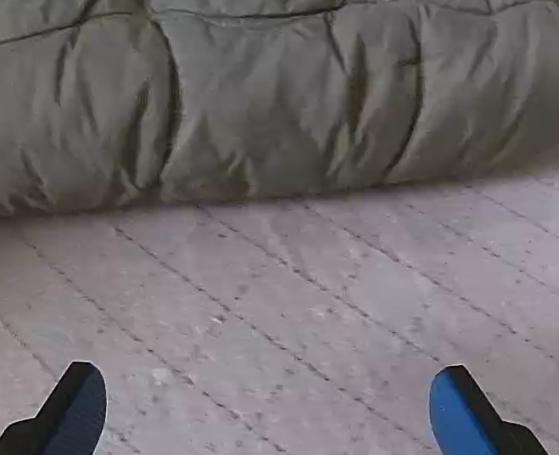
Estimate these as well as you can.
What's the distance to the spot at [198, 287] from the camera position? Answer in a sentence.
It's roughly 21 cm from the lens.
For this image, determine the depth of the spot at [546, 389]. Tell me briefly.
Roughly 19 cm from the viewpoint.
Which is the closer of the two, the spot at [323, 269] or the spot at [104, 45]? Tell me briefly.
The spot at [104, 45], by the look of it.
